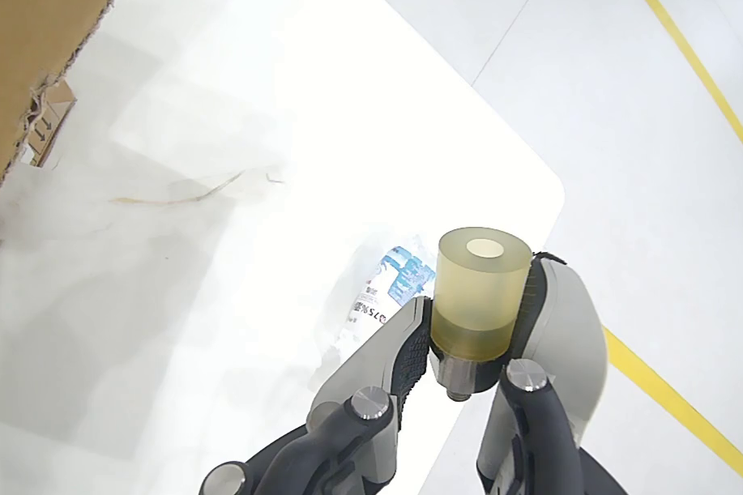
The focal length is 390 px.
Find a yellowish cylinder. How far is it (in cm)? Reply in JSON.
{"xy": [484, 265], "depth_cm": 9.9}
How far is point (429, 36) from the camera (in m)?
1.224
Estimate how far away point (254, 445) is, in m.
0.347
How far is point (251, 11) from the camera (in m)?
0.368
